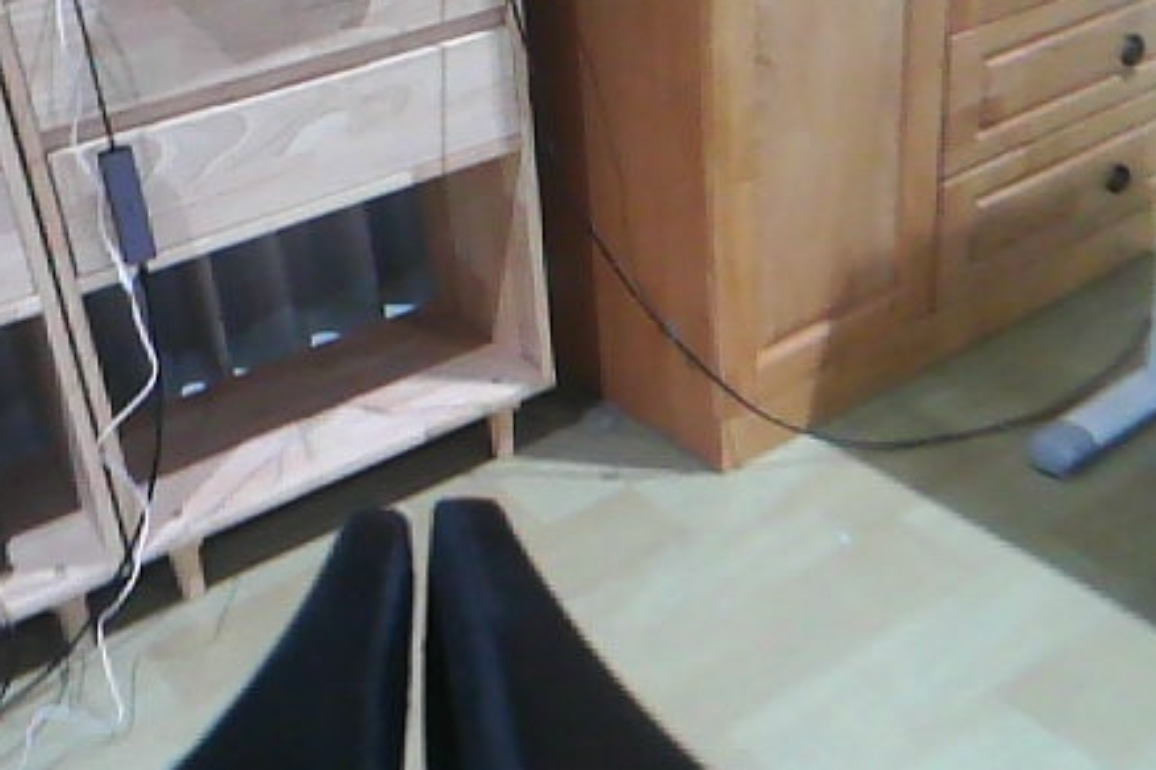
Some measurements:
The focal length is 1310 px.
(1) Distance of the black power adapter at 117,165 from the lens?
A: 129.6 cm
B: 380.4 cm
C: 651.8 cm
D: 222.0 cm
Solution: A
